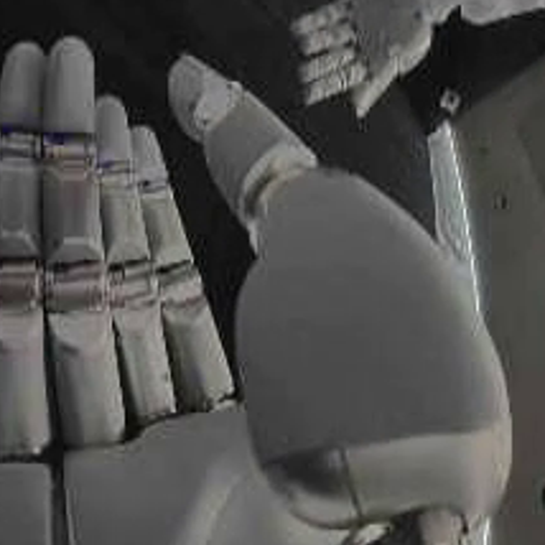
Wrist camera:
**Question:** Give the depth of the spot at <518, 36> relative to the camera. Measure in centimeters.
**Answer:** 200.3 centimeters

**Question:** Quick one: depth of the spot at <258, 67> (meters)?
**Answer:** 1.209 meters

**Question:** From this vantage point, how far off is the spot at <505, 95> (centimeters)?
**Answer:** 213.4 centimeters

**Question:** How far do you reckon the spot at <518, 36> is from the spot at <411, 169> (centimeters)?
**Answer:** 129.5 centimeters

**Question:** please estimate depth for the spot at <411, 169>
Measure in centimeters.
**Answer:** 217.1 centimeters

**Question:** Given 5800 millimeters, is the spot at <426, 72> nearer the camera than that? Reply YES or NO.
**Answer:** YES

